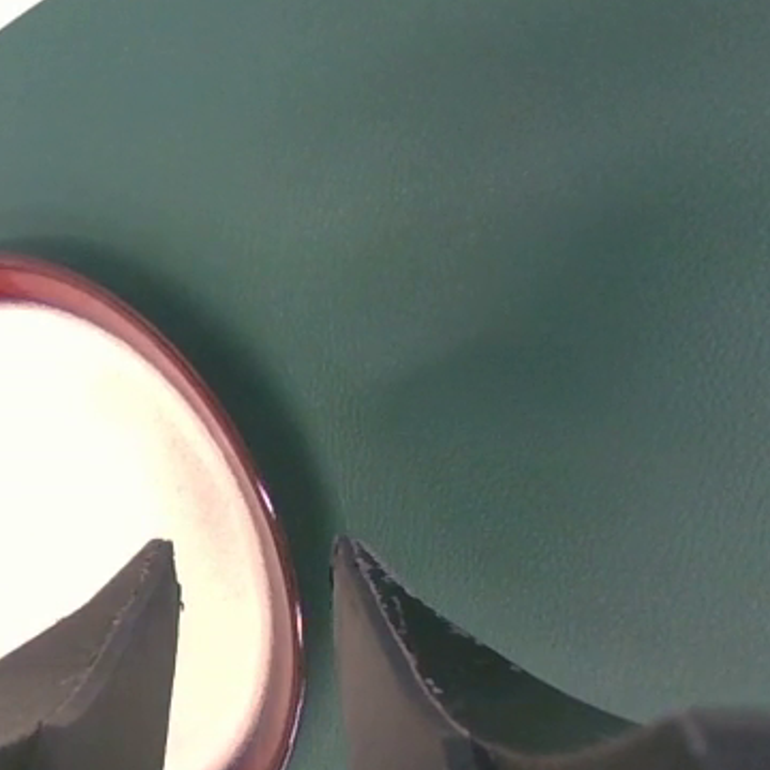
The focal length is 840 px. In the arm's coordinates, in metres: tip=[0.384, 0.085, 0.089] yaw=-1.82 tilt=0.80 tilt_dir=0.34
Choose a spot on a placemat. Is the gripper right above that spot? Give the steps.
Placemat: pixel (486, 212)
Where the gripper would land: (409, 463)
Error right in the image ≈ 0.016 m
Error up in the image ≈ 0.062 m
Image right, in the arm's axes = (cos(yaw), sin(yaw)) = (cos(-1.82), sin(-1.82)) = (-0.247, -0.969)
Image up, in the arm's axes = (-sin(yaw), cos(yaw)) = (0.969, -0.247)
Move = error right × image right + error up × image up = 0.016 × (-0.247, -0.969) + 0.062 × (0.969, -0.247) = (0.056, -0.031) m
Target = tip + move = (0.384, 0.085) + (0.056, -0.031) = (0.440, 0.054) m
Distance to move = √(0.056² + (-0.031)²) = 0.064 m
Lined up (within 0.02 m)? 0.064 ≥ 0.02, so no
